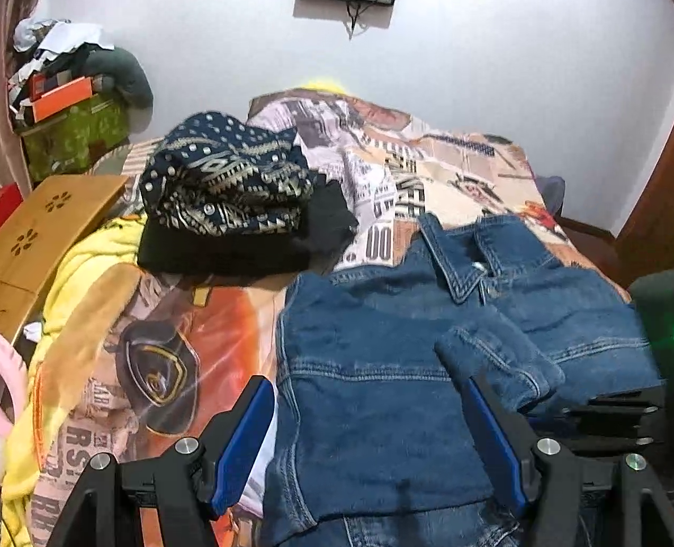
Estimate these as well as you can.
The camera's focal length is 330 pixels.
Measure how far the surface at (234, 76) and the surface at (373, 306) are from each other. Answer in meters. Straight line: 1.418 meters.
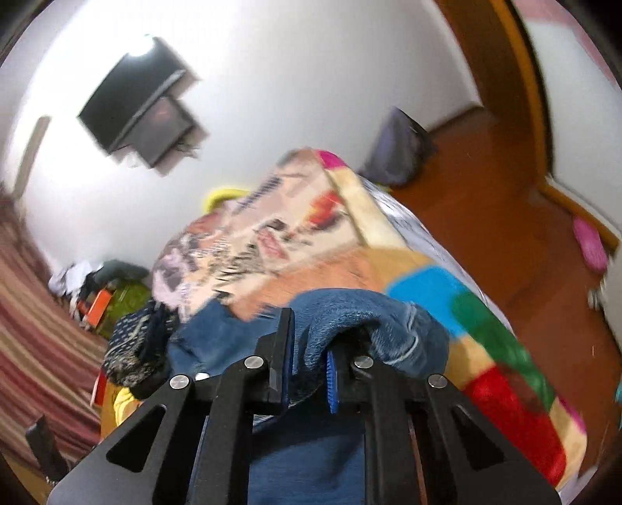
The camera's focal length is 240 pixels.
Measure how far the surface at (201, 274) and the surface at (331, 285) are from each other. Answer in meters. Straight line: 0.489 meters.
